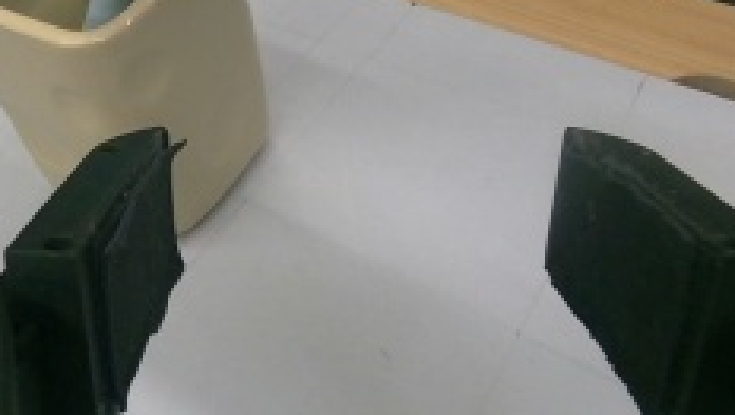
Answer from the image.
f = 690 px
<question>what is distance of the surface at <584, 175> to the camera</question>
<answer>about 9.6cm</answer>
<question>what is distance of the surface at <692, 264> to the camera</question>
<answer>about 7.7cm</answer>
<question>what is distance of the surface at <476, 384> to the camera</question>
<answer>about 23.7cm</answer>
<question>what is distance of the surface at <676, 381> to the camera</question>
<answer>about 8.2cm</answer>
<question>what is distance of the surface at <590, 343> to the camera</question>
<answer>about 24.5cm</answer>
